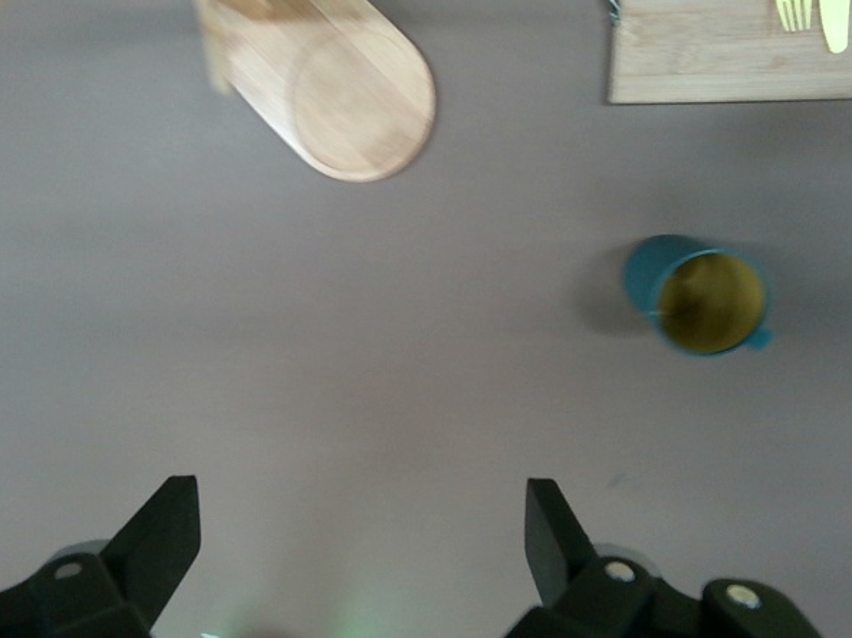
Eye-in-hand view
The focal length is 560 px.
Prompt: Starting at the cup at (706, 278) in the picture, which horizontal direction leads away from the handle at (253, 6), left or right?
A: left B: right
Response: B: right

Prompt: If the photo were rotated 180 degrees, which side of the cup at (706, 278) would the handle at (253, 6) be on, right or left?
A: left B: right
Response: B: right

Prompt: Reading the photo row by row from the bottom, which of the handle at (253, 6) or the cup at (706, 278) would you reach first?
A: the cup B: the handle
Response: A: the cup

Prompt: If you index the photo as a matrix with rows counted from the top, does the cup at (706, 278) sit in an earlier row than the handle at (253, 6)?
A: no B: yes
Response: A: no

